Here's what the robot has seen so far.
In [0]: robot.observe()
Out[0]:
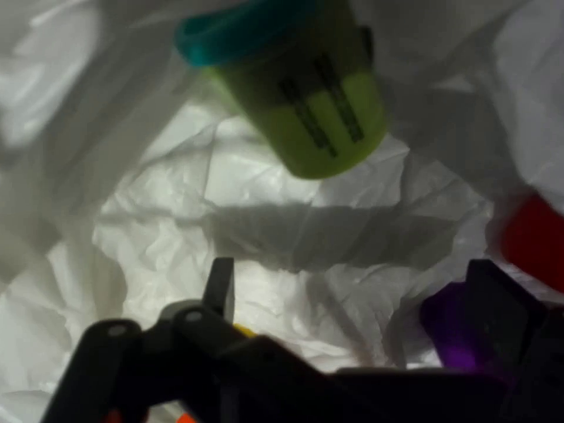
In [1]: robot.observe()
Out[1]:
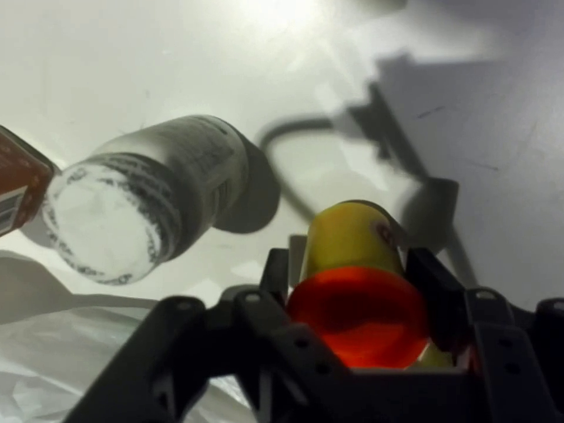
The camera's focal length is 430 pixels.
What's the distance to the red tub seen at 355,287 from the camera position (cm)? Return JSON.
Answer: {"estimate_cm": 13.9}
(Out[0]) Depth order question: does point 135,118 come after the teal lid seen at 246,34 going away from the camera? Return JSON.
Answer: {"estimate": true}
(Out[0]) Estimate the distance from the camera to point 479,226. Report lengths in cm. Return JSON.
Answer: {"estimate_cm": 18.2}
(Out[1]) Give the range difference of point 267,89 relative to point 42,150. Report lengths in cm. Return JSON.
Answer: {"estimate_cm": -3.5}
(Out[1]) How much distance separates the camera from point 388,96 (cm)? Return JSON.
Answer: {"estimate_cm": 18.0}
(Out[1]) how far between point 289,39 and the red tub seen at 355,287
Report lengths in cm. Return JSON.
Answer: {"estimate_cm": 10.7}
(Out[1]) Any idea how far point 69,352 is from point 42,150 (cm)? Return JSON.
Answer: {"estimate_cm": 10.6}
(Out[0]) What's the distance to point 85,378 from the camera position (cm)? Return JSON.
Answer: {"estimate_cm": 8.9}
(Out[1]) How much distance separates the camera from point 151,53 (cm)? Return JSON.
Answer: {"estimate_cm": 19.4}
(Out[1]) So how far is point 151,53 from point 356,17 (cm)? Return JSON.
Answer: {"estimate_cm": 9.1}
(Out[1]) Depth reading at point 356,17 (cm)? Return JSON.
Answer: {"estimate_cm": 17.3}
